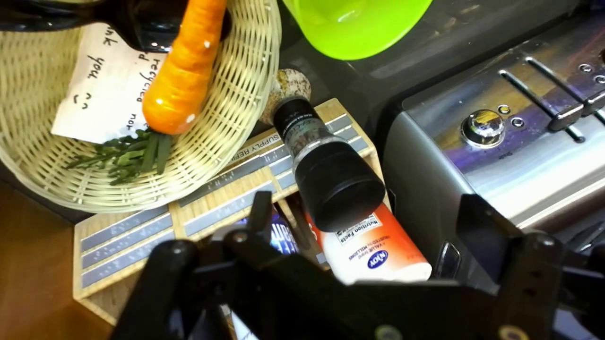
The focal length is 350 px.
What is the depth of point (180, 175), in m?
0.308
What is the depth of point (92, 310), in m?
0.304
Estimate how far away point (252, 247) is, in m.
0.112
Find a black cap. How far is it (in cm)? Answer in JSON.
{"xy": [338, 184], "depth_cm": 23.7}
